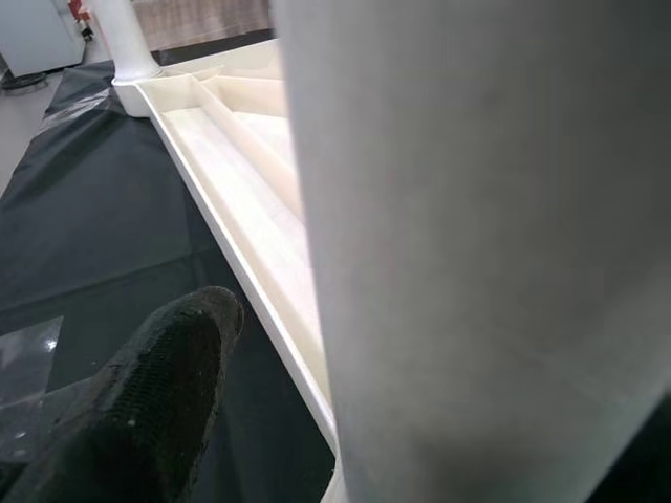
The range from the camera to pixel <449, 252> is 73 mm.
Looking through the camera, pixel <536, 428> is about 70 mm away.
Pixel <502, 451> sits 72 mm from the camera.
The actual distance between pixel <536, 428> and pixel <449, 367> is close to 17 mm.
Straight-line distance, pixel <502, 451> to pixel <449, 252>: 35 mm.
